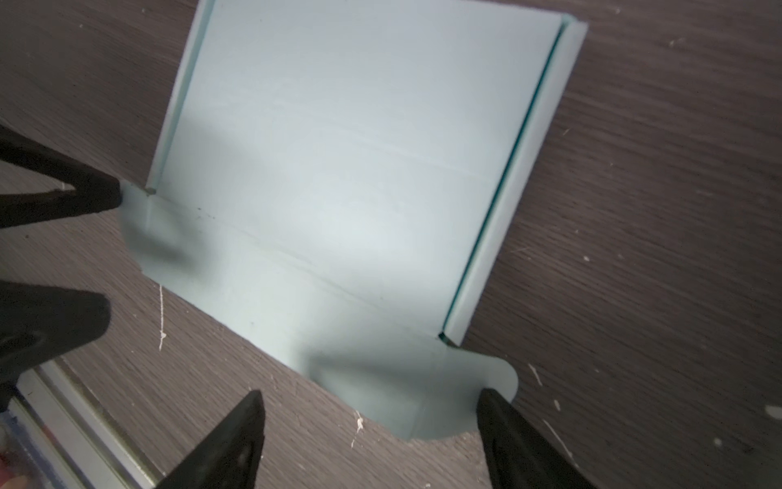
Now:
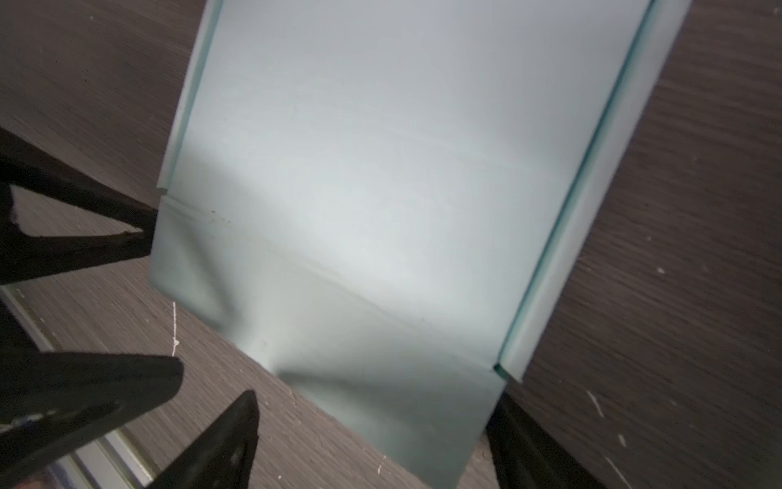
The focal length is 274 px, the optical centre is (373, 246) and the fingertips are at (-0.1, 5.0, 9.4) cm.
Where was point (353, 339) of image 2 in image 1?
[323, 318]
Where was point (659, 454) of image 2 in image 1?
[586, 415]
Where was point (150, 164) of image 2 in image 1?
[139, 166]
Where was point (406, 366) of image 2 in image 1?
[368, 339]
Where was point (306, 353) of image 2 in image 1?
[289, 332]
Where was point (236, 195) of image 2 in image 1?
[222, 193]
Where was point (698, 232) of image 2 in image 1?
[614, 226]
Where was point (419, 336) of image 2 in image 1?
[379, 313]
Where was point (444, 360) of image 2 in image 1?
[400, 331]
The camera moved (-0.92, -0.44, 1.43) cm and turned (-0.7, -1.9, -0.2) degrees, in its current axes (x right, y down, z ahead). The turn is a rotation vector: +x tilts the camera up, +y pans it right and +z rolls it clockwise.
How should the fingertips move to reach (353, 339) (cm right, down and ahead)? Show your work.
Same point in image 1: (323, 318)
Lens distortion: small
Without the rotation = (323, 318) rotated by (0.7, 1.9, 0.2) degrees = (332, 314)
Shift in y = 314 − 339 = -25 px
Pixels from centre = 314 − 246 = 68 px
Depth = (focal length × move down − pixels from centre × move ahead) / shift = (274 × (-0.44) − 68 × 1.43) / (-25) = (-120.56 − 97.24) / (-25) = -217.8 / (-25) = 8.7 cm
Right of the camera ≈ -0.6 cm
Down from the camera ≈ 2.8 cm
From the fingertips = (right, down, depth) − fingertips = (-0.6, 2.8, 8.7) − (-0.1, 5.0, 9.4) = (-0.5, -2.2, -0.7) cm
Would closing now pinch that exact spot? no
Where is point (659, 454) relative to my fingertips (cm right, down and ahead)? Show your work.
Same point in image 1: (586, 415)
Lens distortion: small
Without the rotation = (586, 415) rotated by (0.7, 1.9, 0.2) degrees = (599, 416)
Shift in x = 599 − 659 = -60 px
Pixels from centre = 599 − 373 = 226 px
Depth = (focal length × move right − pixels from centre × move ahead) / shift = (274 × (-0.92) − 226 × 1.43) / (-60) = (-252.08 − 323.18) / (-60) = -575.26 / (-60) = 9.6 cm
Right of the camera ≈ 10.1 cm
Down from the camera ≈ 6.8 cm
From the fingertips = (right, down, depth) − fingertips = (10.1, 6.8, 9.6) − (-0.1, 5.0, 9.4) = (10.2, 1.8, 0.2) cm
Would closing now pinch that exact spot? no
